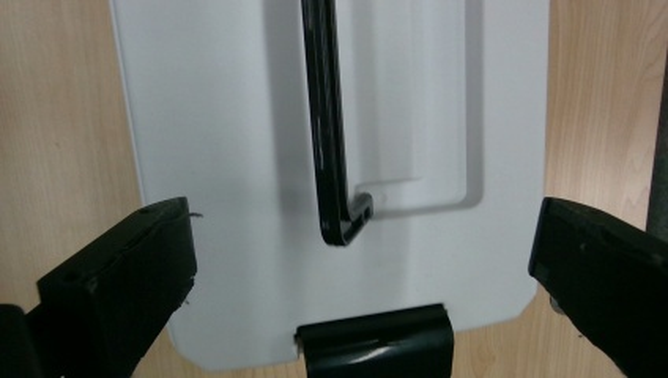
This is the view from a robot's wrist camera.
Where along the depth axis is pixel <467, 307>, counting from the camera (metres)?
about 0.161 m
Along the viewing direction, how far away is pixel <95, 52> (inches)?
about 9.6 in
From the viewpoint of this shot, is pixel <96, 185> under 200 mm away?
no
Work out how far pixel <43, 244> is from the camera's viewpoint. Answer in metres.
about 0.257 m
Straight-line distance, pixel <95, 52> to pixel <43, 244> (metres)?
about 0.149 m
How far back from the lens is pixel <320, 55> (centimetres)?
about 11.1 cm
